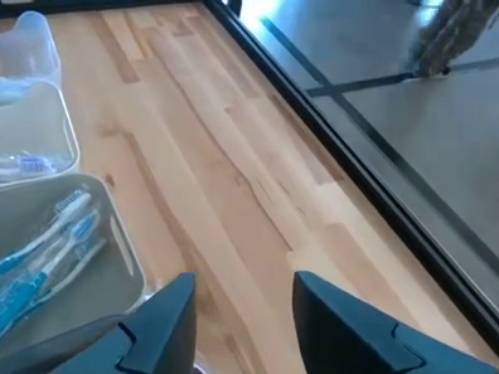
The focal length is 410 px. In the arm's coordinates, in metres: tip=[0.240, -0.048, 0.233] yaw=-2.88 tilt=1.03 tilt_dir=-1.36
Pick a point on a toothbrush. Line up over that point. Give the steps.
Toothbrush: at (72, 203)
Spot straight below the gripper: below the image
Gap right in the image ≈ -0.113 m
Gap up in the image ≈ 0.168 m
Image right, in the arm's axes = (cos(yaw), sin(yaw)) = (cos(-2.88), sin(-2.88)) = (-0.966, -0.259)
Image up, in the arm's axes = (-sin(yaw), cos(yaw)) = (0.259, -0.966)
Move = gap right × image right + gap up × image up = -0.113 × (-0.966, -0.259) + 0.168 × (0.259, -0.966) = (0.153, -0.133) m
New position = tip + move = (0.240, -0.048) + (0.153, -0.133) = (0.393, -0.181) m
Length of the move = √(0.153² + (-0.133)²) = 0.203 m
Lined up already (within 0.02 m)? 0.203 ≥ 0.02, so no
